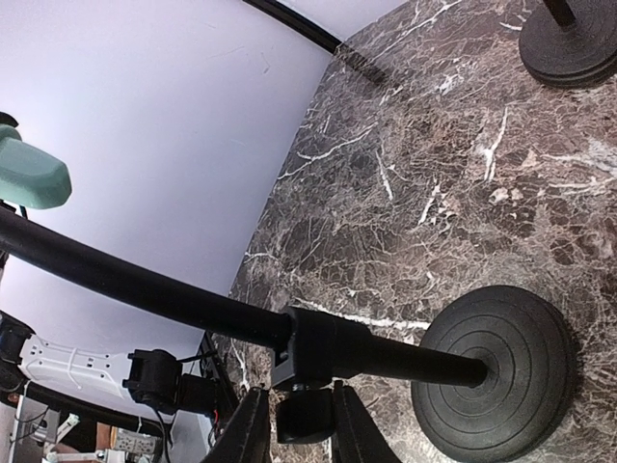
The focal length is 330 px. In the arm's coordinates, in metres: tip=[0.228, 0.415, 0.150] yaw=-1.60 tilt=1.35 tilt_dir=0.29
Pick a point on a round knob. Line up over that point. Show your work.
Round knob: pixel (305, 422)
Going straight down, the gripper lands at: (300, 400)
Error right in the image: about 0.008 m
Error up in the image: about -0.009 m
Image right, in the arm's axes = (cos(yaw), sin(yaw)) = (cos(-1.60), sin(-1.60)) = (-0.029, -1.000)
Image up, in the arm's axes = (-sin(yaw), cos(yaw)) = (1.000, -0.029)
Move = error right * image right + error up * image up = 0.008 * (-0.029, -1.000) + (-0.009) * (1.000, -0.029) = (-0.009, -0.008) m
Target = tip + move = (0.228, 0.415) + (-0.009, -0.008) = (0.219, 0.407) m
Length of the move = sqrt((-0.009)^2 + (-0.008)^2) = 0.012 m
Already lined up (within 0.02 m)? 0.012 < 0.02, so yes
